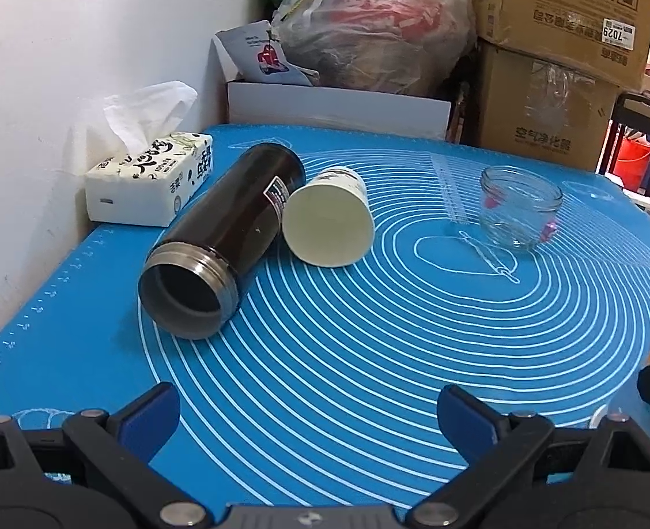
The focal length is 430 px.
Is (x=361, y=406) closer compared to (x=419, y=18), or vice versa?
(x=361, y=406)

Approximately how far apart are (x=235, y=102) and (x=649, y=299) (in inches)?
25.91

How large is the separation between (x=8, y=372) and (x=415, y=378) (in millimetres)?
260

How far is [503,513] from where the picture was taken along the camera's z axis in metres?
0.06

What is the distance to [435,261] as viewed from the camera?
13.96 inches

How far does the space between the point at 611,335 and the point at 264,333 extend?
0.27 meters

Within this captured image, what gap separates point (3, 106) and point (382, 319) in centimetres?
32.4

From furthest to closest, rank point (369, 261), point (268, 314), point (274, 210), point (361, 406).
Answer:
point (369, 261), point (274, 210), point (268, 314), point (361, 406)

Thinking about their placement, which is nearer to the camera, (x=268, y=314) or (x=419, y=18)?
(x=268, y=314)

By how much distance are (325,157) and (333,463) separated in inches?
16.67

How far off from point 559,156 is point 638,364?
1.743ft

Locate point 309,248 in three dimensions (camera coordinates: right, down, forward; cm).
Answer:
(-1.2, -1.2, 33.0)

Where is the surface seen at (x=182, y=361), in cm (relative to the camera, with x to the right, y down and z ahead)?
(-8.5, 5.8, 24.3)

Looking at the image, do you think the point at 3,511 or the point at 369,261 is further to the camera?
the point at 369,261

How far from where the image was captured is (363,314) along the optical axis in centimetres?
29.1

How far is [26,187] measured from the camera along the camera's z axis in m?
0.28

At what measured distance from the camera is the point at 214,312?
24.2cm

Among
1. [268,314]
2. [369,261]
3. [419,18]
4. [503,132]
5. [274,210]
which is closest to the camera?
[268,314]

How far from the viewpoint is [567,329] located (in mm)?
289

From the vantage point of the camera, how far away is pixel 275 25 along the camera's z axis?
70.9 centimetres

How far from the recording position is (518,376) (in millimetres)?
247

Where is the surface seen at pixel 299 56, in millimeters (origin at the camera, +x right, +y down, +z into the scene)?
(-41, -350, 666)

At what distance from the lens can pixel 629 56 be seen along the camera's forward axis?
48.2 centimetres
